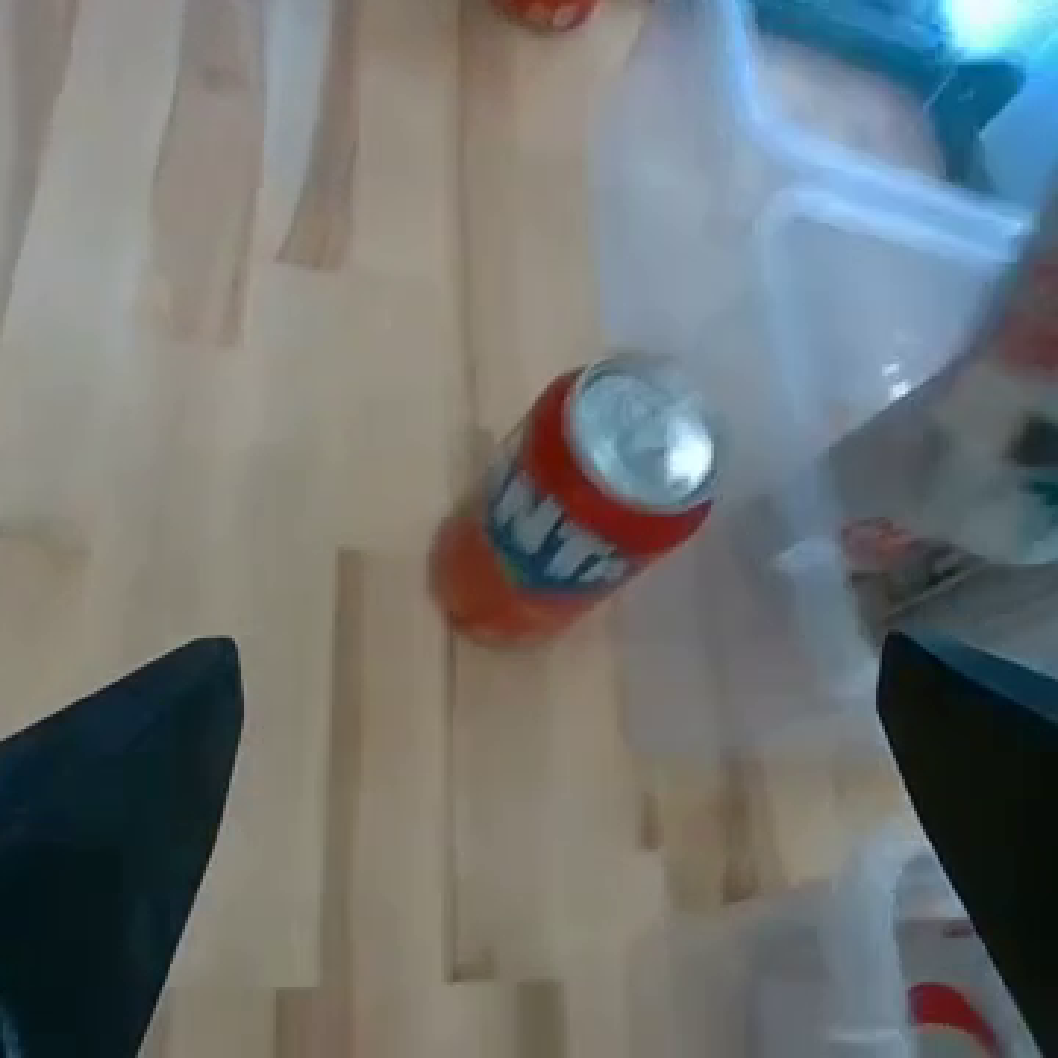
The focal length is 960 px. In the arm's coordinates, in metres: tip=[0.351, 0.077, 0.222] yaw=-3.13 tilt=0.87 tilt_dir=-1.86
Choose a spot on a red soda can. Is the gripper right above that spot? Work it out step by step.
Red soda can: pixel (589, 498)
Spot straight below the gripper: (280, 884)
Gap right in the picture ≈ 0.063 m
Gap up in the picture ≈ 0.099 m
Picture right, in the arm's axes = (cos(yaw), sin(yaw)) = (cos(-3.13), sin(-3.13)) = (-1.000, -0.012)
Picture up, in the arm's axes = (-sin(yaw), cos(yaw)) = (0.012, -1.000)
Move = gap right × picture right + gap up × picture up = 0.063 × (-1.000, -0.012) + 0.099 × (0.012, -1.000) = (-0.062, -0.100) m
New position = tip + move = (0.351, 0.077) + (-0.062, -0.100) = (0.289, -0.023) m
Distance to move = √((-0.062)² + (-0.100)²) = 0.118 m
Lined up (within 0.02 m)? 0.118 ≥ 0.02, so no
